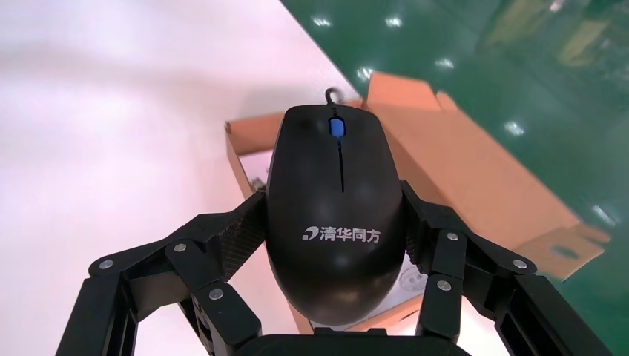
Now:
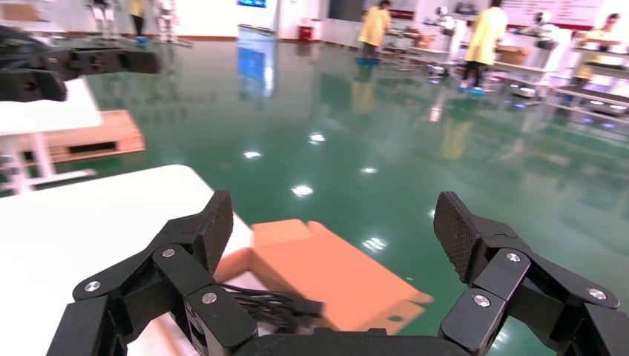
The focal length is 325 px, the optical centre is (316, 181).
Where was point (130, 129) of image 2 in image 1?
out of view
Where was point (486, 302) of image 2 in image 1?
on the gripper
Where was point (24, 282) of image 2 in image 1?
[65, 104]
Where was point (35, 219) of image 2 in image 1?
[79, 32]
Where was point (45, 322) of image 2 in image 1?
[89, 157]
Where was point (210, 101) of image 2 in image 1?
out of view
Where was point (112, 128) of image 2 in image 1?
out of view
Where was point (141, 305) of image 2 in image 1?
on the gripper
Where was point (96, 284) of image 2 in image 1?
on the gripper
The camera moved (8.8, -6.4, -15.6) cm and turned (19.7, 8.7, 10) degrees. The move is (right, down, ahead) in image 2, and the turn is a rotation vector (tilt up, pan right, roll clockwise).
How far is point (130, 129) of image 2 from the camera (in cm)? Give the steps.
Same point in image 1: out of view, so can't triangulate
Estimated depth ≈ 251.6 cm
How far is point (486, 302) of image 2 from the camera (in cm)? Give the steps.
Same point in image 1: it moves with the camera, so can't triangulate
Estimated depth ≈ 8.0 cm
